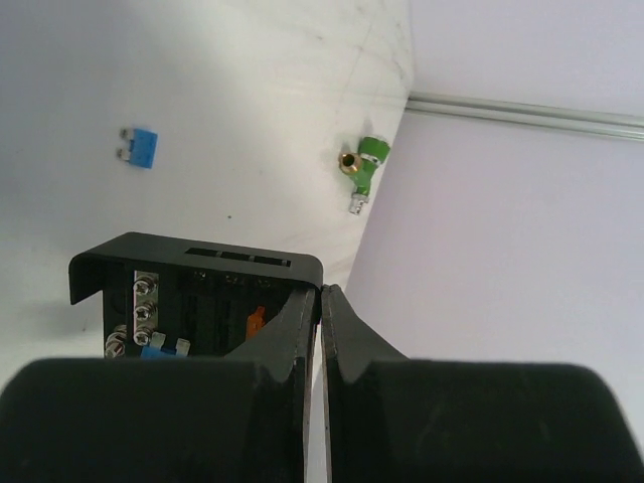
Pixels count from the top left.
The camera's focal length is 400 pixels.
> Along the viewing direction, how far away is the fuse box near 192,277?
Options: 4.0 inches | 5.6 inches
5.6 inches
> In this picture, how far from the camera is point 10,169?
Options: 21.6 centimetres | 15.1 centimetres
15.1 centimetres
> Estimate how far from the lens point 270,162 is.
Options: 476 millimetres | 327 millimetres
327 millimetres
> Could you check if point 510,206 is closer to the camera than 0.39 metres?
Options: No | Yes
No
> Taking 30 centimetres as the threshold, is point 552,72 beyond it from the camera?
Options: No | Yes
Yes
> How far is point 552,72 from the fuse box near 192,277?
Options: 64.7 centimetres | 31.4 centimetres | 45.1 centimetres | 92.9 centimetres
64.7 centimetres
